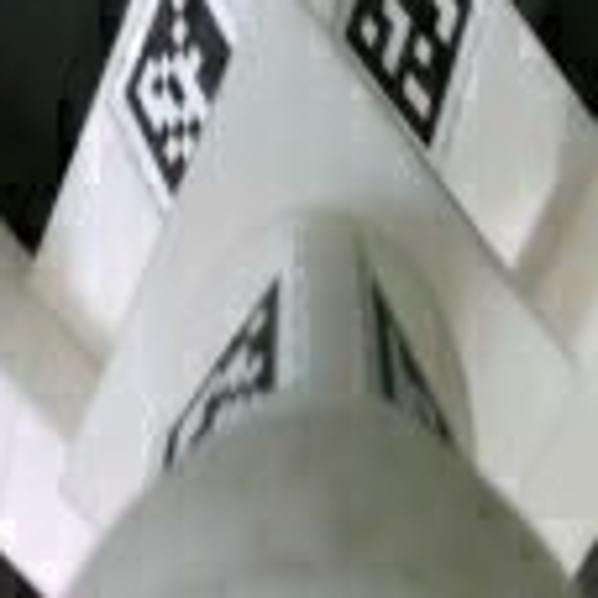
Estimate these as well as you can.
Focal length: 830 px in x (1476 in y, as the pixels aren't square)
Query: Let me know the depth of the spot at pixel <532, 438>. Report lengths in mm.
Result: roughly 125 mm
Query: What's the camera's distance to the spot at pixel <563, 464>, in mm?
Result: roughly 163 mm
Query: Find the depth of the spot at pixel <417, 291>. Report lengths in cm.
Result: roughly 11.1 cm
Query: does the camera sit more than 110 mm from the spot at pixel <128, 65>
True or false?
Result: true
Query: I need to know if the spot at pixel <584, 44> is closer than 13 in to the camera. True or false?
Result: true
